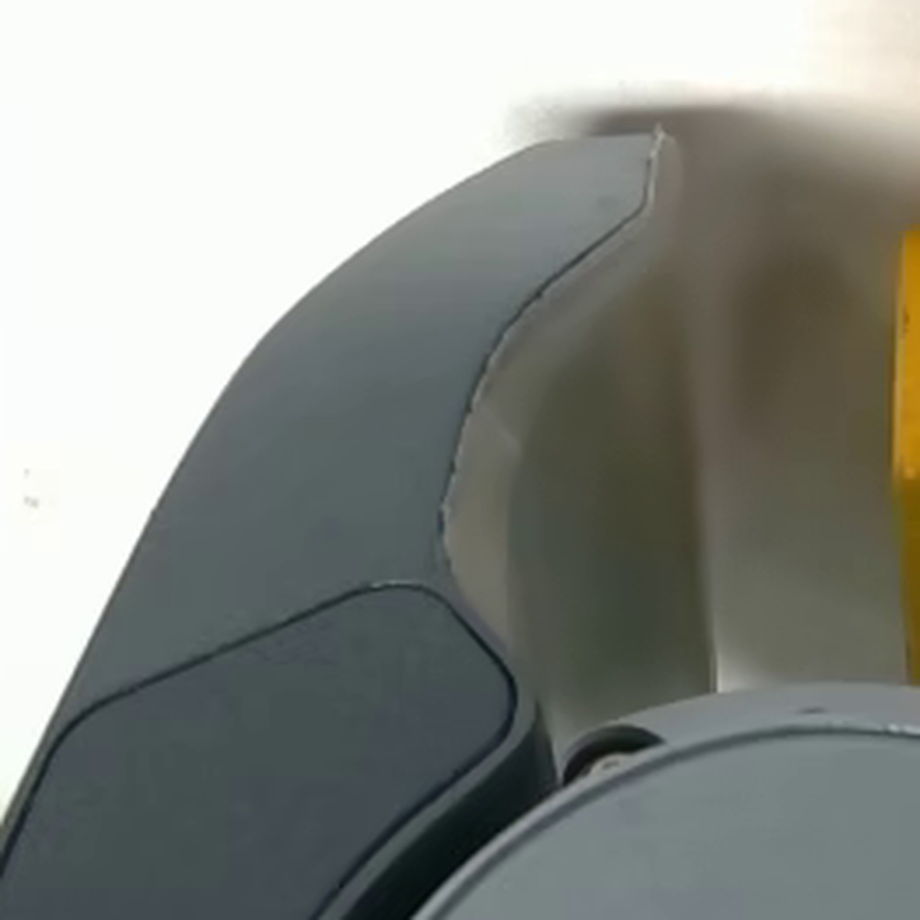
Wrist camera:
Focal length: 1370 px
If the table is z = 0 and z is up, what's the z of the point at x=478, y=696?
8.2cm
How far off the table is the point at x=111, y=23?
0.0cm
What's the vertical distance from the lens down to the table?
12.7cm
